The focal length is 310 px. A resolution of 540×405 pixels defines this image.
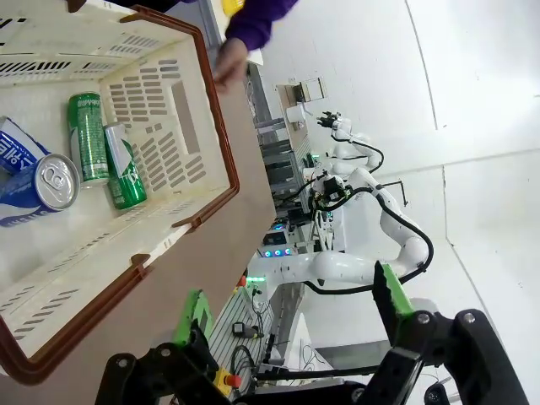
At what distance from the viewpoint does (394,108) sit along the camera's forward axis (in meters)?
3.999

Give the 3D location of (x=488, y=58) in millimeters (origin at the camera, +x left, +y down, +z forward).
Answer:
(-3283, -2240, 3382)

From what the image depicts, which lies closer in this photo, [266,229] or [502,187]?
[266,229]

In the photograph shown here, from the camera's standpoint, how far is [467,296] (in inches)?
126.11

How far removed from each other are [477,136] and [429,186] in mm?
1125

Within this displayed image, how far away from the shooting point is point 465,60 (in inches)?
137.84

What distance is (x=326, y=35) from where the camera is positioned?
3.878 meters

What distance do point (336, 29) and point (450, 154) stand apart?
248.2 centimetres

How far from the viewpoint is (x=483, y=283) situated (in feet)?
10.608

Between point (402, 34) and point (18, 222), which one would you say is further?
point (402, 34)

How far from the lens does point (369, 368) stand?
0.911 metres

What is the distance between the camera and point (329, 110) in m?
4.233

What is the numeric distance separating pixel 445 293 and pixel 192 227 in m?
4.079

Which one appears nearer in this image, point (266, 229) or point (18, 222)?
point (18, 222)

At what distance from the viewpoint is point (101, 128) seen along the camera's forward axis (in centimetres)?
38.1

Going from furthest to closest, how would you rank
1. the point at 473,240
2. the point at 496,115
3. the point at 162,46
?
the point at 473,240, the point at 496,115, the point at 162,46

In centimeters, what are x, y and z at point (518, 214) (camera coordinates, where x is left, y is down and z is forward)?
(-418.6, 12.6, 395.7)

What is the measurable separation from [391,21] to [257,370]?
178.16 inches

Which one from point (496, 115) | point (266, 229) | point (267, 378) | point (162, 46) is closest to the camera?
point (162, 46)

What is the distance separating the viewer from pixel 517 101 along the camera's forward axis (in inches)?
135.57

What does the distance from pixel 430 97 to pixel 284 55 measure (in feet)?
7.288

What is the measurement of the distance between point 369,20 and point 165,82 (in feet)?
14.434

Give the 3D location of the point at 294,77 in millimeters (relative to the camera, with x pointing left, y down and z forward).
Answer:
(-359, -1897, 4188)
